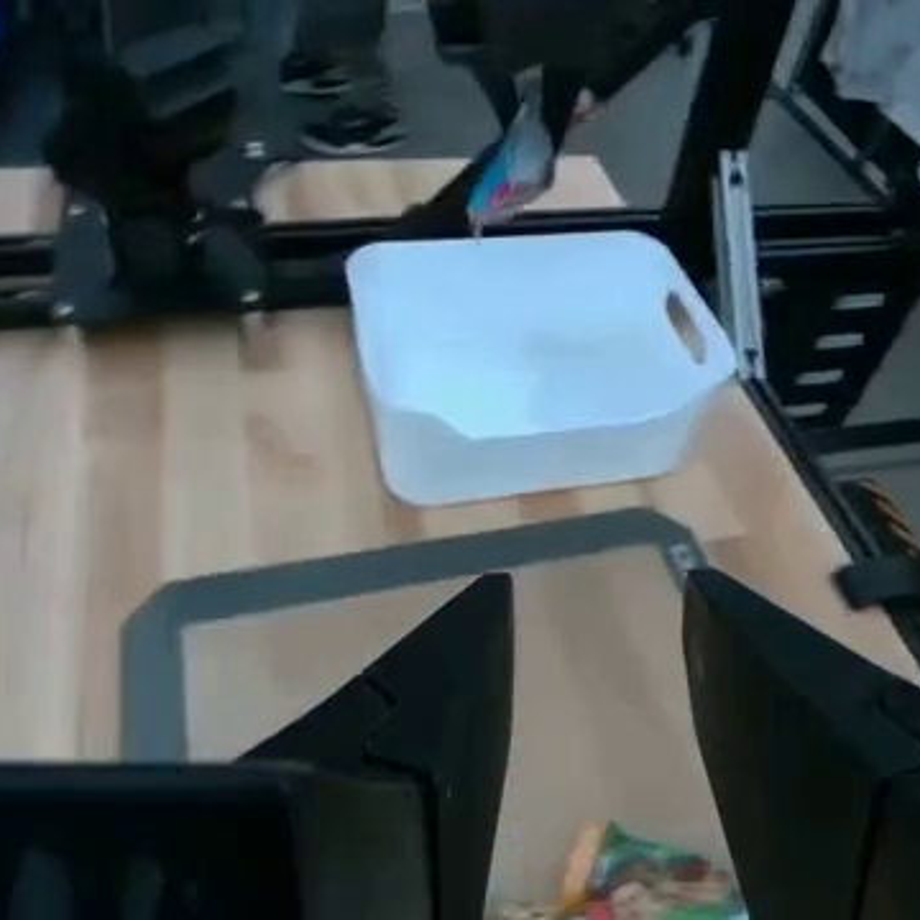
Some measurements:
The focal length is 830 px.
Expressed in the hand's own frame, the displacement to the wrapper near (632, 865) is 3 centimetres right, 20 centimetres down and 16 centimetres forward.
